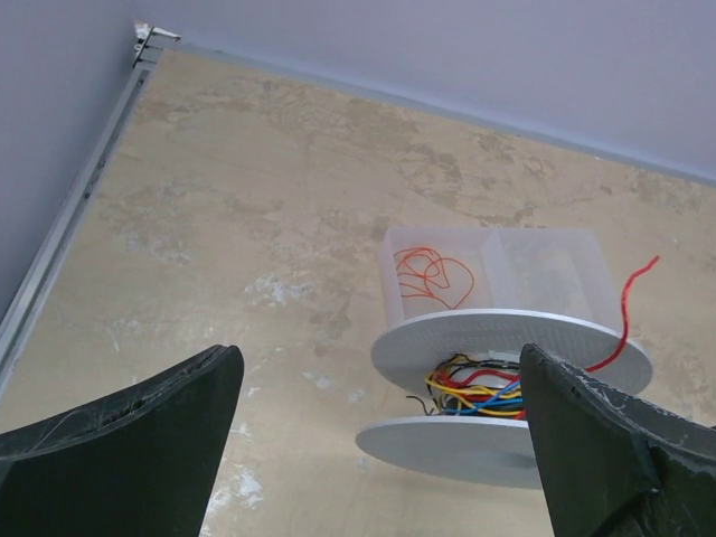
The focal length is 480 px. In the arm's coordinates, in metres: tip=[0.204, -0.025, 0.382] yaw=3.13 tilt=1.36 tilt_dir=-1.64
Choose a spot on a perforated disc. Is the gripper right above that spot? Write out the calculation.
Perforated disc: pixel (464, 448)
Going straight down, the gripper lands at: (294, 487)
Error right in the picture ≈ 0.090 m
Error up in the picture ≈ 0.004 m
Picture right, in the arm's axes = (cos(yaw), sin(yaw)) = (cos(3.13), sin(3.13)) = (-1.000, 0.012)
Picture up, in the arm's axes = (-sin(yaw), cos(yaw)) = (-0.012, -1.000)
Move = error right * picture right + error up * picture up = 0.090 * (-1.000, 0.012) + 0.004 * (-0.012, -1.000) = (-0.090, -0.003) m
Goal = tip + move = (0.204, -0.025) + (-0.090, -0.003) = (0.114, -0.028) m
Length of the move = sqrt((-0.090)^2 + (-0.003)^2) = 0.090 m
Lined up (within 0.02 m)? 0.090 >= 0.02, so no
